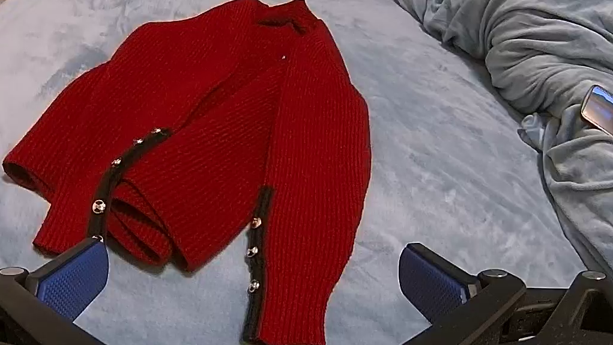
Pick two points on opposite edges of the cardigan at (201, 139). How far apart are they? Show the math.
Real size: about 37.4 cm
Opposite edges: (71, 83), (363, 209)
Size in the image = sqrt((363 - 71)^2 + (209 - 83)^2) = 318 px
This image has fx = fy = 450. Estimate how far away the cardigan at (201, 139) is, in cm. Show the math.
Distance = focal length * real size / size in the image = 450 * 37.4 / 318 = 52.9 cm
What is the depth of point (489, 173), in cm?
63.2
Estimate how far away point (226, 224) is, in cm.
42.9
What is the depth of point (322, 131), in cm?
57.1
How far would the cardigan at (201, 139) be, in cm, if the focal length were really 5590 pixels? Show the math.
Distance = focal length * real size / size in the image = 5590 * 37.4 / 318 = 657.4 cm
